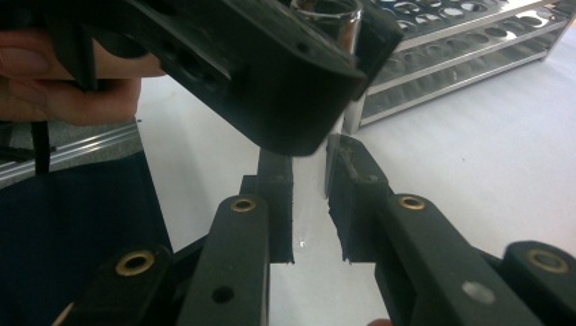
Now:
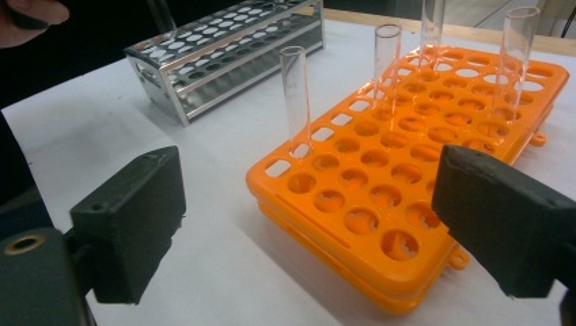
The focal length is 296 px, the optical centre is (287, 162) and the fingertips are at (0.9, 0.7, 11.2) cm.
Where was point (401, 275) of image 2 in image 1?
out of view
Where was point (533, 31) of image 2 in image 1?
out of view
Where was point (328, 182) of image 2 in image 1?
out of view
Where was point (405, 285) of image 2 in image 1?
out of view
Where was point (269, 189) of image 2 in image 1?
out of view
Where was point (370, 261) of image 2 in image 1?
out of view
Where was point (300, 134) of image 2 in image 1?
out of view
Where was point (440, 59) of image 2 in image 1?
out of view
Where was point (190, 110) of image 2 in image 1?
[369, 115]
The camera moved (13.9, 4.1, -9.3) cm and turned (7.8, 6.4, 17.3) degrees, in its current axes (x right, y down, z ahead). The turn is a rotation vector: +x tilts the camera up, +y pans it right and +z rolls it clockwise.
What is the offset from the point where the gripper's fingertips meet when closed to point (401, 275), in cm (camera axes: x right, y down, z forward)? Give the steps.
Same point in image 1: out of view, so can't triangulate
Depth ≈ 13.3 cm
Right of the camera = (x − centre x) × depth / focal length = (401 − 287) × 13.3 / 296 = 5.1 cm
Down from the camera = (y − centre y) × depth / focal length = (275 − 162) × 13.3 / 296 = 5.1 cm
Offset = (right, down, depth) − fingertips = (5.1, 5.1, 13.3) − (0.9, 0.7, 11.2) = (4.2, 4.4, 2.1) cm
Would closing now pinch that exact spot? no
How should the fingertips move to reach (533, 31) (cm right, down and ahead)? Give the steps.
Same point in image 1: out of view, so can't triangulate
Depth ≈ 16.6 cm
Right of the camera = (x − centre x) × depth / focal length = (533 − 287) × 16.6 / 296 = 13.8 cm
Down from the camera = (y − centre y) × depth / focal length = (31 − 162) × 16.6 / 296 = -7.3 cm
Offset = (right, down, depth) − fingertips = (13.8, -7.3, 16.6) − (0.9, 0.7, 11.2) = (12.9, -8.0, 5.4) cm
Would closing now pinch that exact spot? no
